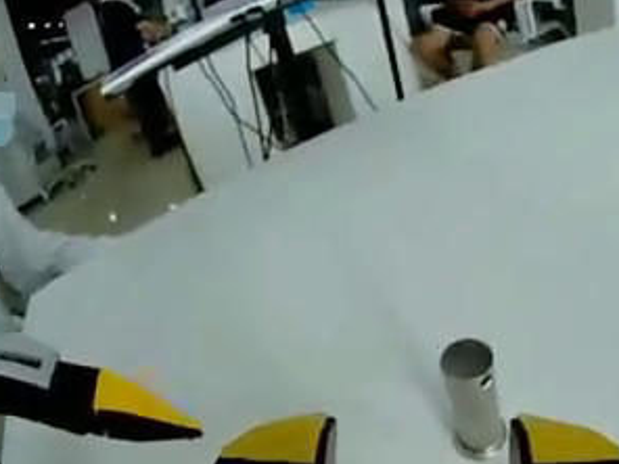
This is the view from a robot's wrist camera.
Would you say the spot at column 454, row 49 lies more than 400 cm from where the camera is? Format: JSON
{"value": false}
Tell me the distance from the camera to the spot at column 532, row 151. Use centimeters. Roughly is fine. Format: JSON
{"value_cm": 36}
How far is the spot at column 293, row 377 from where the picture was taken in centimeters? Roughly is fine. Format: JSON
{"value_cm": 25}
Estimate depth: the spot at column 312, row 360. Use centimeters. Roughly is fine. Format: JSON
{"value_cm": 26}
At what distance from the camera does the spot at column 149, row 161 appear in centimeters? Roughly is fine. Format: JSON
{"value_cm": 341}
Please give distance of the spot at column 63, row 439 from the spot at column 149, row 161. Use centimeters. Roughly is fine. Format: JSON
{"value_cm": 341}
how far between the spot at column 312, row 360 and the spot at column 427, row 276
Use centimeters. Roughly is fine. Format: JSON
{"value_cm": 9}
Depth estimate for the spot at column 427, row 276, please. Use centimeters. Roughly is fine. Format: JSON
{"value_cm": 28}
